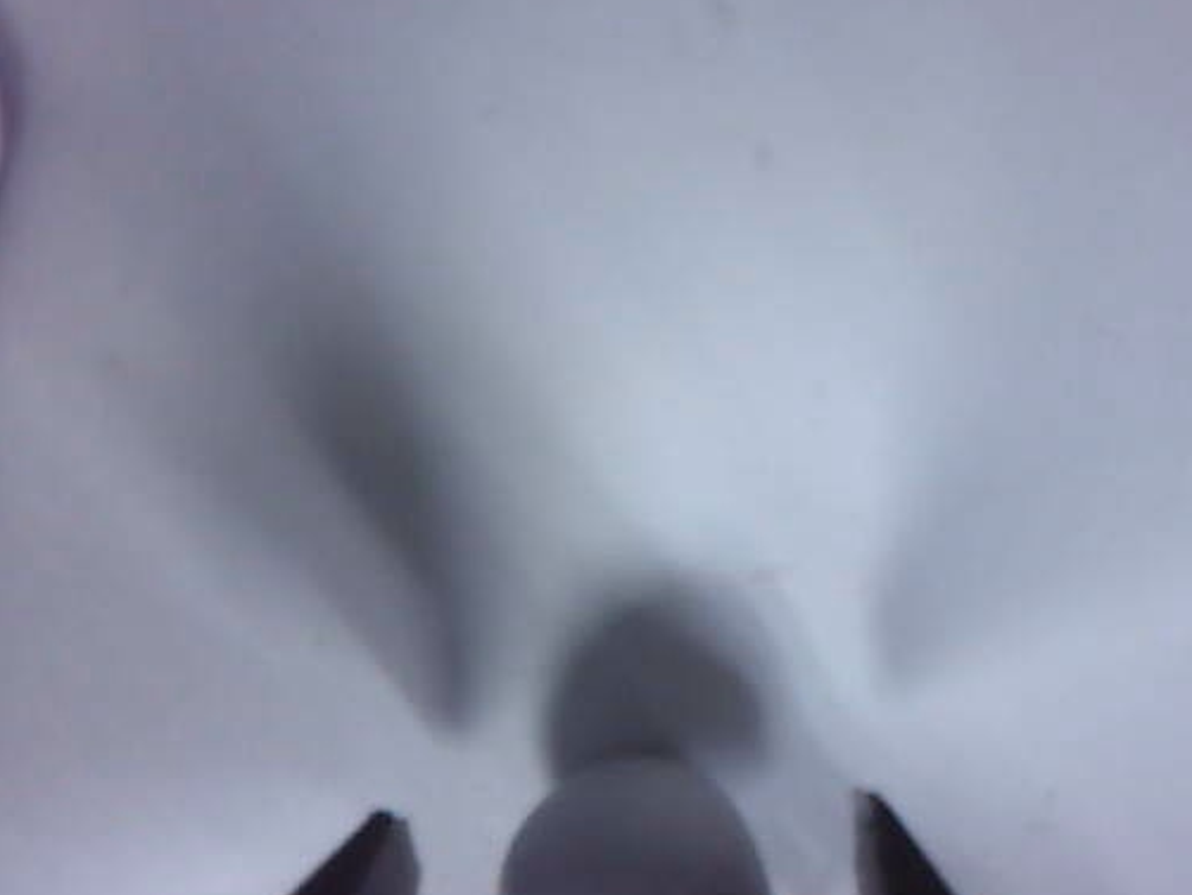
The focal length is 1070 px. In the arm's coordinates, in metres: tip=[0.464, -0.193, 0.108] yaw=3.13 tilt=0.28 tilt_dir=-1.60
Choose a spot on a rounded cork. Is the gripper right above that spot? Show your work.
Rounded cork: at (632, 879)
Spot straight below the gripper: (635, 810)
Offset right in the picture ≈ 0.000 m
Offset up in the picture ≈ -0.004 m
Picture right, in the arm's axes = (cos(yaw), sin(yaw)) = (cos(3.13), sin(3.13)) = (-1.000, 0.012)
Picture up, in the arm's axes = (-sin(yaw), cos(yaw)) = (-0.012, -1.000)
Move = offset right * picture right + offset up * picture up = 0.000 * (-1.000, 0.012) + (-0.004) * (-0.012, -1.000) = (0.000, 0.004) m
Goal = tip + move = (0.464, -0.193) + (0.000, 0.004) = (0.464, -0.189) m
Length of the move = sqrt(0.000^2 + 0.004^2) = 0.004 m
Lined up (within 0.02 m)? 0.004 < 0.02, so yes
